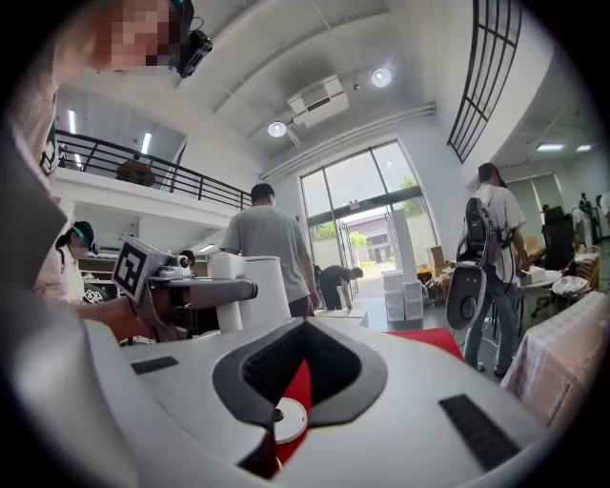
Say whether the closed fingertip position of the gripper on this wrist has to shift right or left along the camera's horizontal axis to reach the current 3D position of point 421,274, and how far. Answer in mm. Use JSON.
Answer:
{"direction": "right", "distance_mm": 2326}

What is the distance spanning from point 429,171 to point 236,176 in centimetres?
469.4

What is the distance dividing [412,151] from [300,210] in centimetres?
325.2

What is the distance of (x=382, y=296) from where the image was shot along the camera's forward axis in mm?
3136

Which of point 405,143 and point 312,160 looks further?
point 312,160

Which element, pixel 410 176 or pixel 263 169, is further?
pixel 263 169

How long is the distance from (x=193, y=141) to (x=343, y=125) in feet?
12.56

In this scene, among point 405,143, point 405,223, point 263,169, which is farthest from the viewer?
point 263,169

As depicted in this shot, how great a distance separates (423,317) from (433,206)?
2240 mm

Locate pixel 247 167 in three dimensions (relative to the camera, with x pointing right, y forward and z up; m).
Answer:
(-1.648, 3.693, 2.163)

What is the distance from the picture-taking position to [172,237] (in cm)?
288.1

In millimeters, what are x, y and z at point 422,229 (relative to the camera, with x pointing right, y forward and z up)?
(2659, 2713, 303)

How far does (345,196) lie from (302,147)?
1.94 metres

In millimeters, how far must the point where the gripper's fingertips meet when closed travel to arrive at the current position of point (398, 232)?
2617

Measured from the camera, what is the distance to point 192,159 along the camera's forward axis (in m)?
2.46

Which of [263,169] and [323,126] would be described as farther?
[263,169]

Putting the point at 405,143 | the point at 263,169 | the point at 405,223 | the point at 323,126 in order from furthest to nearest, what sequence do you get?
the point at 263,169
the point at 323,126
the point at 405,143
the point at 405,223

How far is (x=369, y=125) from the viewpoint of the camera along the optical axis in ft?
9.29

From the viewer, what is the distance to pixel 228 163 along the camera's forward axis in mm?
3208

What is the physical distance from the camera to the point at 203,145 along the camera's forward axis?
2657mm

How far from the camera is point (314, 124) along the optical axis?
309.3cm

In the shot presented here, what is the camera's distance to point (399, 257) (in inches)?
85.86

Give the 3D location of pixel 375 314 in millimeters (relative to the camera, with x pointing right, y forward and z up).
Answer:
(1291, 2340, -1316)

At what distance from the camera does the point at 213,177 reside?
2866mm

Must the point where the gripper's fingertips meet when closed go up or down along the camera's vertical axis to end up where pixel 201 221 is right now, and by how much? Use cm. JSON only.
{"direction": "up", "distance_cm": 47.2}

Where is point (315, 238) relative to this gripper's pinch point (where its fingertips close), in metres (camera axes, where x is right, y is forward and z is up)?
(0.315, 3.879, 0.161)

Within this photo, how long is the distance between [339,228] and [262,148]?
3.42 metres
